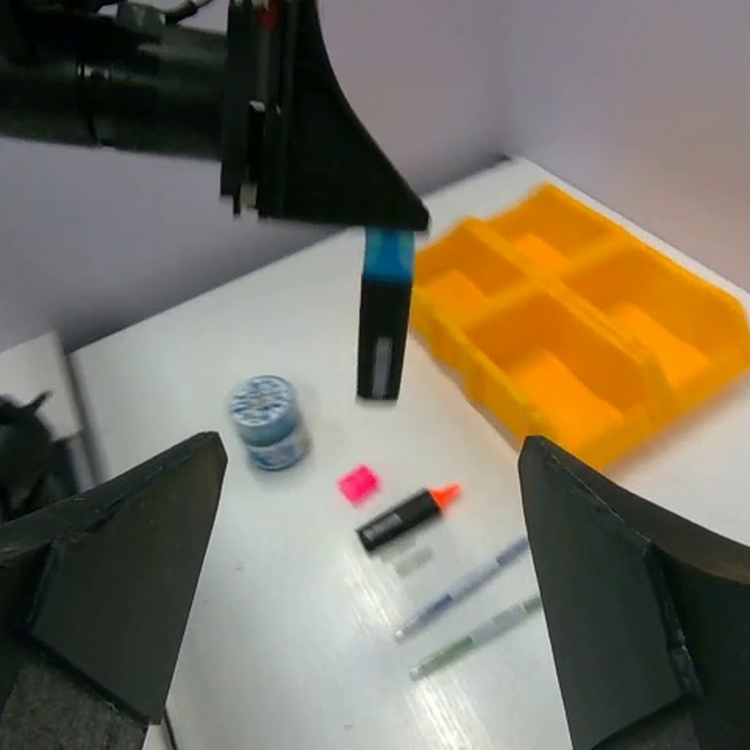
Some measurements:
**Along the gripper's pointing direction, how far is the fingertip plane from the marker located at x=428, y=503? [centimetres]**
17.7cm

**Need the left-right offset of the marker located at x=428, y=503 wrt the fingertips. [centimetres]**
right 3.7cm

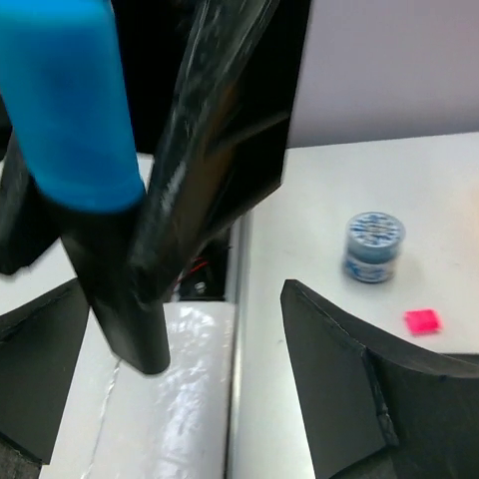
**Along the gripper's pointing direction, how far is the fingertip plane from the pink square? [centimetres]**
13.6cm

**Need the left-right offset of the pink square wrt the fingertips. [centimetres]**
right 26.5cm

